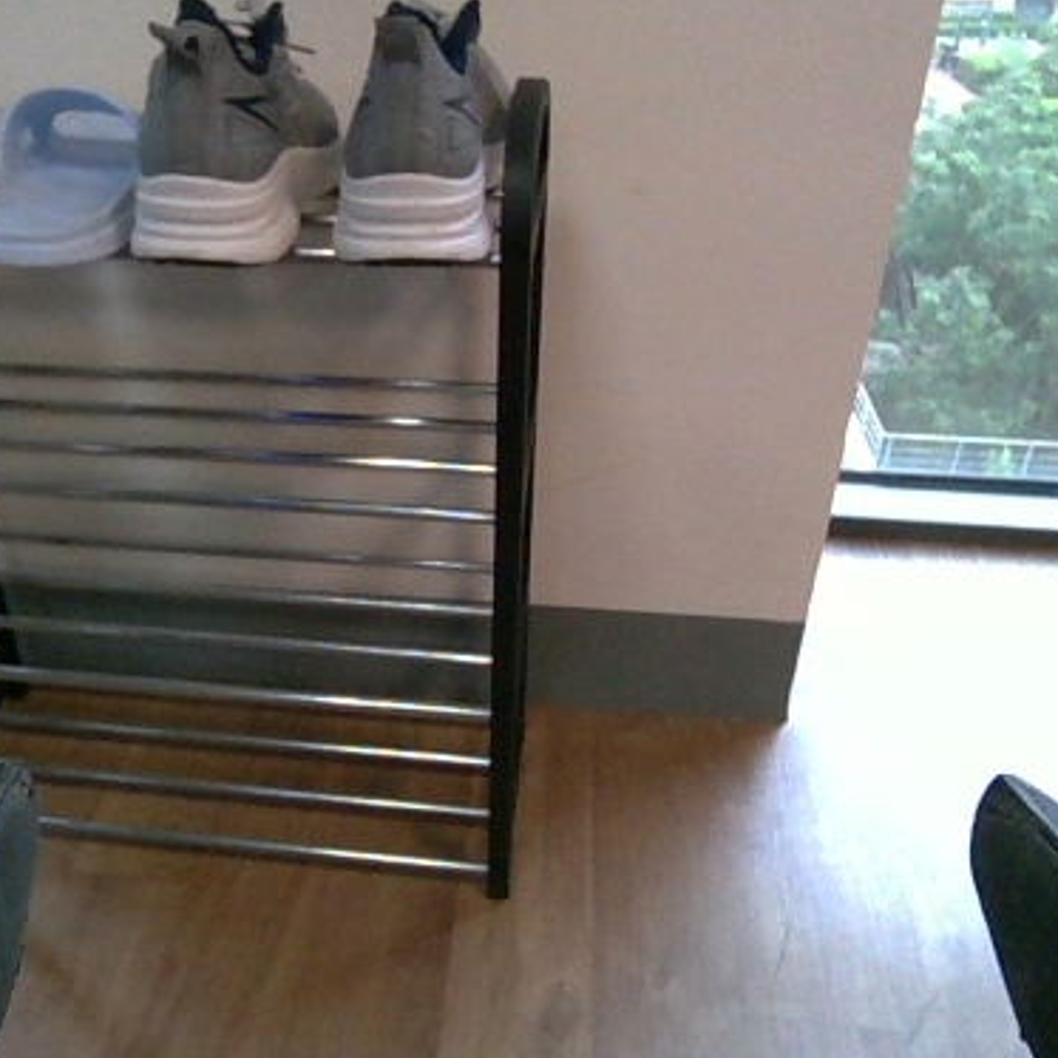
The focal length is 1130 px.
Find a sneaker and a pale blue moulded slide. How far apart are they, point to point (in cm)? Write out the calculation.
Sneaker: pixel (429, 123), depth: about 57.9 cm
Pale blue moulded slide: pixel (58, 208), depth: about 63.6 cm
Gap in the image plane: about 21.1 cm
Depth gap = 63.6 - 57.9 = 5.7 cm
Total distance = sqrt(gap in the image plane^2 + depth gap^2) = sqrt(21.1^2 + 5.7^2) = 21.9 cm
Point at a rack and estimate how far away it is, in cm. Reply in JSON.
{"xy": [222, 719], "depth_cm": 107.0}
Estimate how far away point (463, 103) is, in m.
0.59
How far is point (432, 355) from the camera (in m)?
0.90
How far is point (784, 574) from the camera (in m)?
0.97
